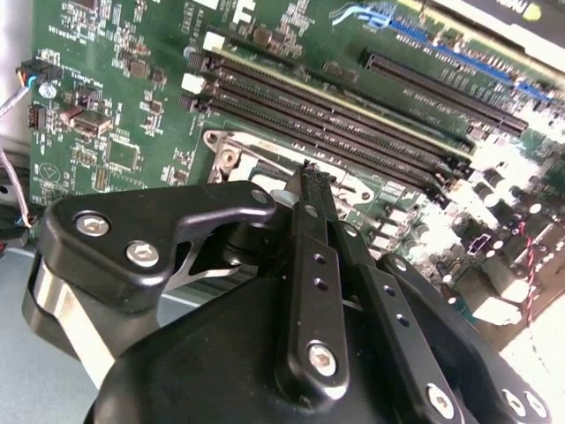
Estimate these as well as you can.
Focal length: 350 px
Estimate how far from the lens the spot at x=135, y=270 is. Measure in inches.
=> 2.6in from the camera.
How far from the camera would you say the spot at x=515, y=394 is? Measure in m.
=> I'd say 0.081m.
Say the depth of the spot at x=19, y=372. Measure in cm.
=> It's 17.4cm away.
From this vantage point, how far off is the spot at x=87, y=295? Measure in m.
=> I'd estimate 0.069m.
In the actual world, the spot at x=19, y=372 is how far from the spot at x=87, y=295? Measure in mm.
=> The distance is about 154mm.
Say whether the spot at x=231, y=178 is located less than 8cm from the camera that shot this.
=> No.
